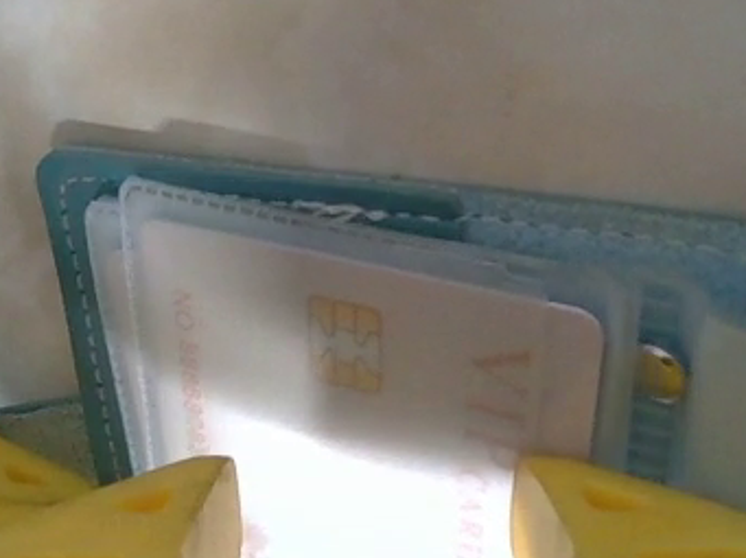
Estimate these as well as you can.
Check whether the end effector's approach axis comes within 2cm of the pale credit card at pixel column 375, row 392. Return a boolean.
True
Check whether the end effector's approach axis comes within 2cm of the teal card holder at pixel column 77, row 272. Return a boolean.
False
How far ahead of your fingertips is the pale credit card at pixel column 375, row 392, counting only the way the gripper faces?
~8mm
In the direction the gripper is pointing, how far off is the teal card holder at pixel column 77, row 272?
~30mm
